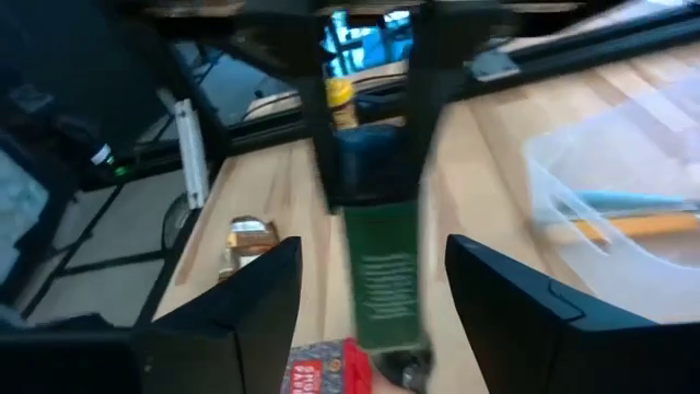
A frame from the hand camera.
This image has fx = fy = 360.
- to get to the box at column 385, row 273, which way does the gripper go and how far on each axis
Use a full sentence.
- In the tool frame, the box at column 385, row 273 is offset from the fingertips by 0.1 inches right, 0.5 inches down and 0.4 inches forward.
